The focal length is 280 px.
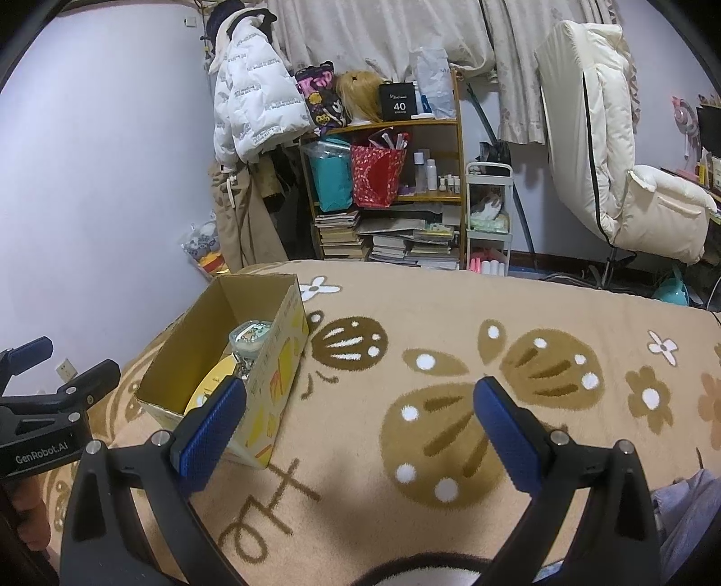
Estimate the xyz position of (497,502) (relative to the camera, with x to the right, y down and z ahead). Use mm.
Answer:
(136, 199, 194)

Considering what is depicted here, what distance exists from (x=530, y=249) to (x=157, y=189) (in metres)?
1.895

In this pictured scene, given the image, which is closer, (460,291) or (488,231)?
(460,291)

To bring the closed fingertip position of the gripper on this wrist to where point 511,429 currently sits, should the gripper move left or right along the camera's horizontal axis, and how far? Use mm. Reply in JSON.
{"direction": "right", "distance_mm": 48}

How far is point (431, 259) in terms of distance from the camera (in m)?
1.240

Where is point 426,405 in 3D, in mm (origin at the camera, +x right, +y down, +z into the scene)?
(81, 128, 311)

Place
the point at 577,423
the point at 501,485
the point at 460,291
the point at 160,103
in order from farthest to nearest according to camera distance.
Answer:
the point at 160,103
the point at 460,291
the point at 577,423
the point at 501,485

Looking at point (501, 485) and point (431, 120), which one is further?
point (431, 120)

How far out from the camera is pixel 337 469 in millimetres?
258

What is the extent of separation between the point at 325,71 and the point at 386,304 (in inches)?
41.36

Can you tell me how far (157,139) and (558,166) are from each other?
174.0 cm

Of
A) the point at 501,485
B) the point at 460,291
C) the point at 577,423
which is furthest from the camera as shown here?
the point at 460,291

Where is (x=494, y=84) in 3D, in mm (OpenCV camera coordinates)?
(611, -968, 858)

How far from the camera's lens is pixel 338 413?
0.319 meters

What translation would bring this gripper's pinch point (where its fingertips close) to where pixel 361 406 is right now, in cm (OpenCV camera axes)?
(0.2, 9.4, 19.4)

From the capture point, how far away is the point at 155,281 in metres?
1.076

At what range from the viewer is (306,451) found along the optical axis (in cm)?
27.8

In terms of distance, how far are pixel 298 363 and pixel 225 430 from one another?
31.4 centimetres

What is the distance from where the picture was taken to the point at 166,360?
0.286 m

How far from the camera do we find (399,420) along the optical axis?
11.80 inches

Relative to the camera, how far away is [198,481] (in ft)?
0.202

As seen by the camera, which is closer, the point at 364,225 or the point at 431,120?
the point at 431,120

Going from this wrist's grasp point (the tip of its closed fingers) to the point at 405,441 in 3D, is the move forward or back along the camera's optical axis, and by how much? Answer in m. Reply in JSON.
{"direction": "forward", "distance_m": 0.147}

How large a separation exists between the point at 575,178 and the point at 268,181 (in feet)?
4.067

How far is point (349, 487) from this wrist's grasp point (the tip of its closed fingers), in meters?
0.190

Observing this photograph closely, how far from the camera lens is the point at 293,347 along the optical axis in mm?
373

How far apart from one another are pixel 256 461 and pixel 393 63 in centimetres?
138.2
